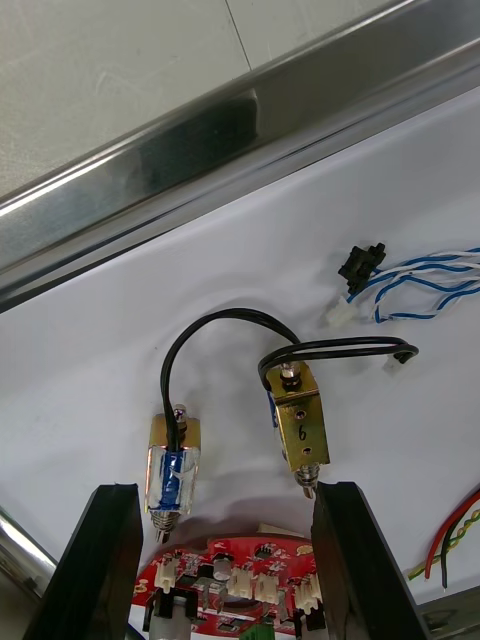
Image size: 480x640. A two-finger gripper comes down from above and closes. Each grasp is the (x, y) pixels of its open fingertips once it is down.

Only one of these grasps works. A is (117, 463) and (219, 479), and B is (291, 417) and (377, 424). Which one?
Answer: A

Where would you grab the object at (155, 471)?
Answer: [[115, 422], [235, 431]]

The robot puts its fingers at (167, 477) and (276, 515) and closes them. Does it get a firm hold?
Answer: No

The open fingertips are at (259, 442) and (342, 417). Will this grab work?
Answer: Yes

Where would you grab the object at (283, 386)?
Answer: [[240, 425], [352, 387]]

